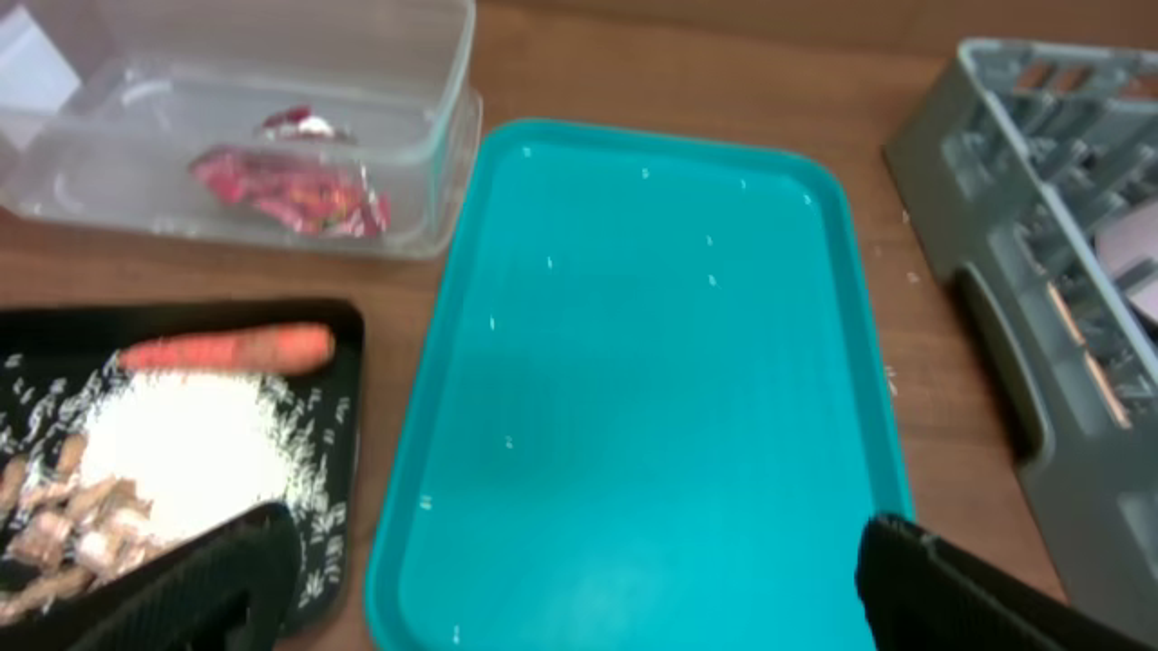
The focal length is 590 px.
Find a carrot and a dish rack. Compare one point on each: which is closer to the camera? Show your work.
Carrot: at (286, 349), depth ≈ 34.8 cm
Dish rack: at (1023, 150), depth ≈ 40.0 cm
Comparison: 34.8 < 40.0
Closer to the camera: carrot
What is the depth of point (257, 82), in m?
0.500
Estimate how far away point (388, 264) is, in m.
0.421
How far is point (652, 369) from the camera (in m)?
0.392
